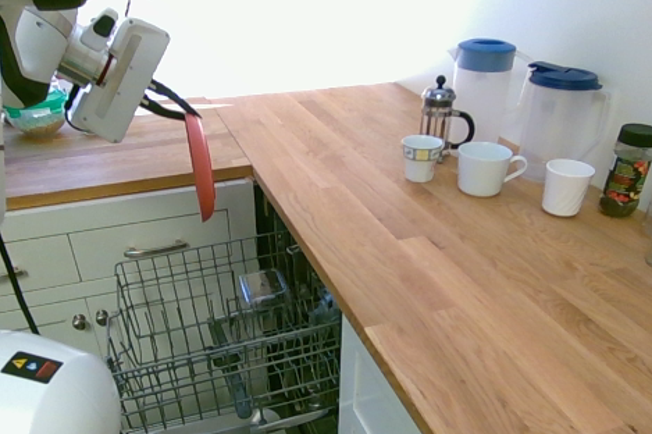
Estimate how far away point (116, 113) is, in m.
0.87
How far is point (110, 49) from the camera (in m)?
0.82
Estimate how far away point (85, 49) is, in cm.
79.4
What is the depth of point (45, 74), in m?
0.71
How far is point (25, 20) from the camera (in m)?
0.68
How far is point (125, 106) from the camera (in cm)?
87.0
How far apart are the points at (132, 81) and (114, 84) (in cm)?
2.8
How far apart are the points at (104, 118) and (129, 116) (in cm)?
3.9
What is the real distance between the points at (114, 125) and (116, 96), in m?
0.05
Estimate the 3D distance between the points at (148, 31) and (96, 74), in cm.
10.4
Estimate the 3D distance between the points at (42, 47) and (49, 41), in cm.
1.4
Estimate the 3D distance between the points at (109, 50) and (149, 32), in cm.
6.7
